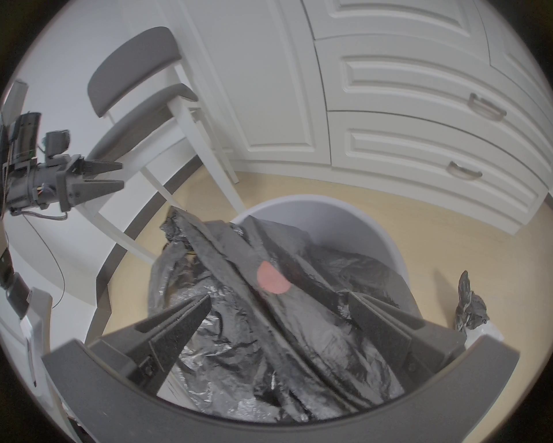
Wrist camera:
The camera is separated from the spot at pixel <187, 169> by 38.0 in.
In camera coordinates, the spot at pixel <314, 150> has a depth of 17.9 in.
A string stretched from the spot at pixel <272, 161> to the spot at pixel <203, 110> would measure 15.1 in.
The camera sees the spot at pixel <281, 168> at a depth of 24.1 in.
The spot at pixel <272, 161> appears at a camera distance of 23.7 in.
The direct distance between the spot at pixel <314, 150> and the spot at pixel <188, 149> works out to 37.3 in.
The camera is separated from the spot at pixel <328, 214> by 7.4 in.
The spot at pixel <188, 149> lies at roughly 36.6 in from the camera.
